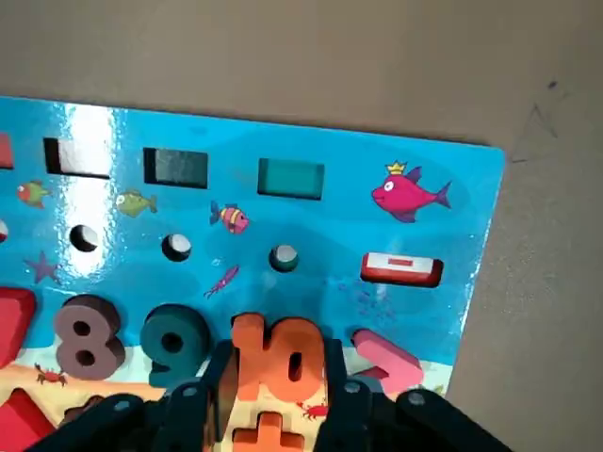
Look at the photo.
- Which has the larger depth value, the spot at (207, 46) or the spot at (263, 285)?
- The more distant is the spot at (263, 285).
- What distance separates the spot at (113, 18) from the camera?
- 6 inches, roughly.
- Is distance camera to the spot at (33, 97) smaller than 4 inches?
- nope
- How far into the scene is the spot at (226, 192), counting from the camera?
- It's roughly 6 inches from the lens.
